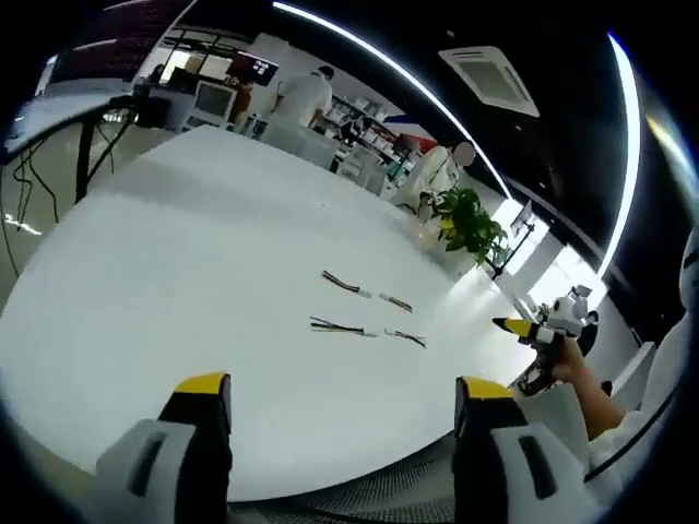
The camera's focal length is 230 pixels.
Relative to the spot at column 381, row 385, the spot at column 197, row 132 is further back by 36.3 cm.
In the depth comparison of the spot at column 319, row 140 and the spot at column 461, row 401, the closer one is the spot at column 461, row 401.
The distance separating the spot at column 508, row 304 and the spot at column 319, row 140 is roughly 173.3 cm.
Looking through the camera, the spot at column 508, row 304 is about 141.2 cm away.
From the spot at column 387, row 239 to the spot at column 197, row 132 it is 81.6 cm.
